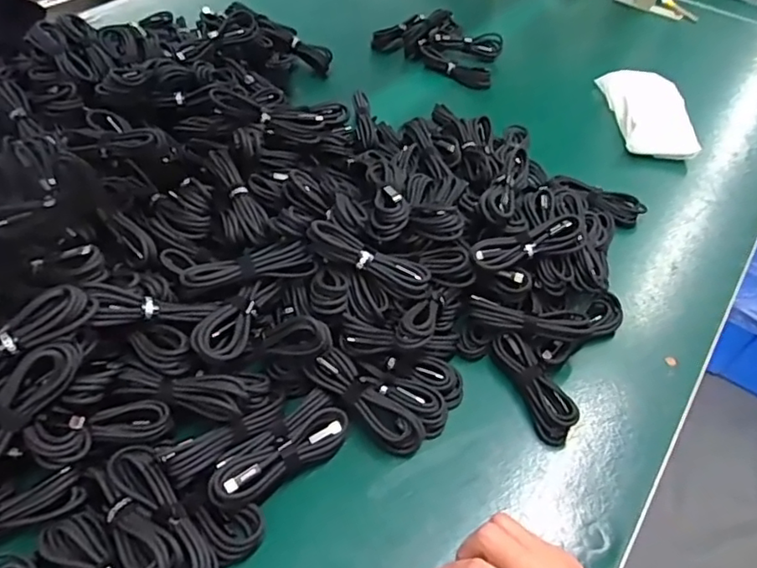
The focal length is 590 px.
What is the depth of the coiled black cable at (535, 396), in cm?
51.3
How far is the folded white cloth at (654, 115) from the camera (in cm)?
80.9
